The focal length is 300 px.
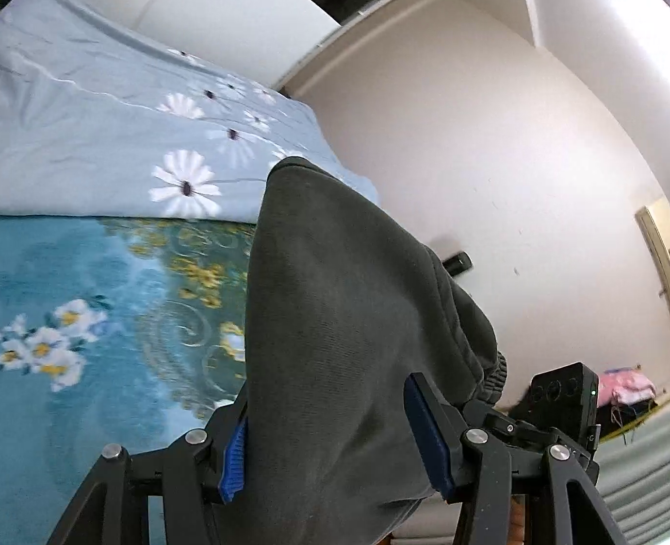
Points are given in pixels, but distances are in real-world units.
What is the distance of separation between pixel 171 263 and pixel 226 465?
1.925ft

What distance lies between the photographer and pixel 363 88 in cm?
236.0

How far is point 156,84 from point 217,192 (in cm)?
49.2

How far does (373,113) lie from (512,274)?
5.695ft

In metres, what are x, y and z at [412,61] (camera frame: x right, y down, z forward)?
(0.665, -1.862, 2.064)

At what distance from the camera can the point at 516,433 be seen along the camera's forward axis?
171mm

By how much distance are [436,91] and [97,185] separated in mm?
2382

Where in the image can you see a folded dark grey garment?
(336, 309)

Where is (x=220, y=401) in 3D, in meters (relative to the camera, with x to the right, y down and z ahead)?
(-0.214, 0.236, 0.486)

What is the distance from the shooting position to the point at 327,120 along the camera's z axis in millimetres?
2636

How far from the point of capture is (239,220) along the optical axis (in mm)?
753

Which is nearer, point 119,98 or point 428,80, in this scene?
point 119,98

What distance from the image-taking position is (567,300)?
62.70 inches

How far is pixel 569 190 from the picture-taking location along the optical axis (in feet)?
4.99

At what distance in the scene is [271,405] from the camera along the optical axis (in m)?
0.09

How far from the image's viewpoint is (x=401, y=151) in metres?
2.23

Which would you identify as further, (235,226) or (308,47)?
(308,47)

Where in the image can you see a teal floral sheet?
(45,309)

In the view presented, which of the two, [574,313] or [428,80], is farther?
[428,80]

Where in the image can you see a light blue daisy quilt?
(94, 129)
